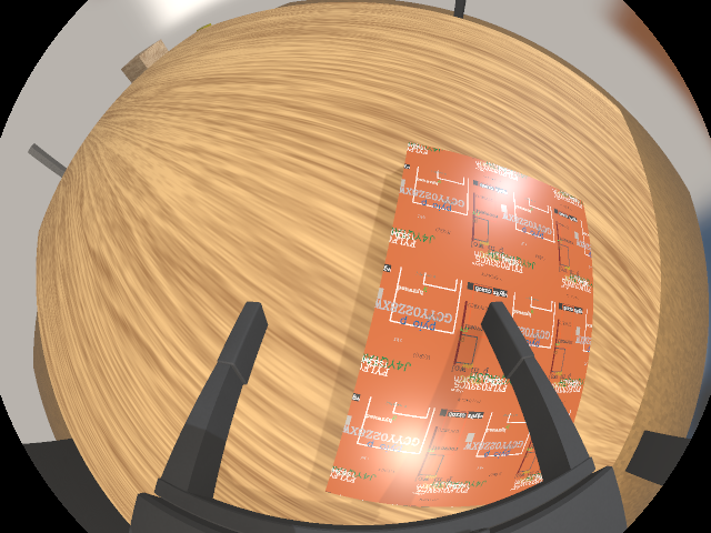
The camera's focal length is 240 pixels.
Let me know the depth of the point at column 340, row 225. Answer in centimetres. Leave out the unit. 15.1
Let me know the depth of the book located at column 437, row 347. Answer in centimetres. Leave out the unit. 10.7
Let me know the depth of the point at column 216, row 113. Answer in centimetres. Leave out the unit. 20.8
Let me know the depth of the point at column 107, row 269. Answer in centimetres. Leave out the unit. 16.6
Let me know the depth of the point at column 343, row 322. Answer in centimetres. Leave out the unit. 13.4
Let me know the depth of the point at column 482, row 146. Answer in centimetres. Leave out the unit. 16.2
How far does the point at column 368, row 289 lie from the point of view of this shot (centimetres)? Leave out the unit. 13.8
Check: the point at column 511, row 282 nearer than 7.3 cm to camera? No.
